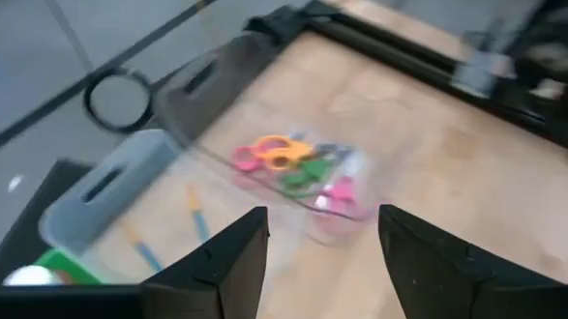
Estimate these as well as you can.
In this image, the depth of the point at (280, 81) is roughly 49.5cm.
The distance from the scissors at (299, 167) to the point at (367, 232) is 11.4cm.
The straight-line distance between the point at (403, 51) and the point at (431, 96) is 9.6cm.
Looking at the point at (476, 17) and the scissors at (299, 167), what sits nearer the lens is the scissors at (299, 167).
